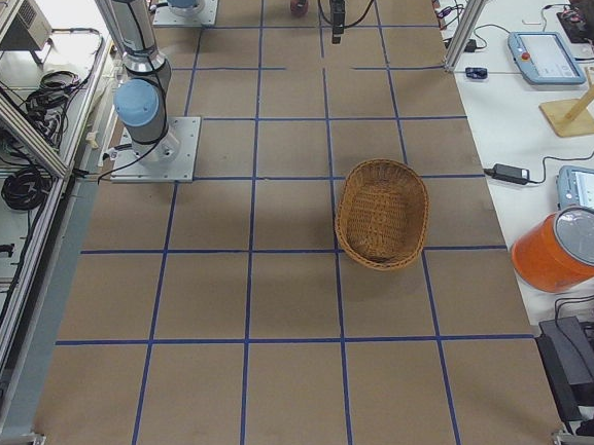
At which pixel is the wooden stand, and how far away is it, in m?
(572, 117), 1.363 m
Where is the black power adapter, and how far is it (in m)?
(502, 173), 1.254 m
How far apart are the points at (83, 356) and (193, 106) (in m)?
0.83
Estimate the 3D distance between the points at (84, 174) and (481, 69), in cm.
206.4
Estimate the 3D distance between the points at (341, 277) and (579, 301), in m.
0.67
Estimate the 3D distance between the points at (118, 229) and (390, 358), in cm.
81.6
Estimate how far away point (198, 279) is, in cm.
102.8
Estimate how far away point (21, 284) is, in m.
1.69
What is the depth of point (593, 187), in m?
1.21
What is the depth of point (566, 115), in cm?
137.3
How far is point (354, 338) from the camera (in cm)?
94.9
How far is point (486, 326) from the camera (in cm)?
95.8
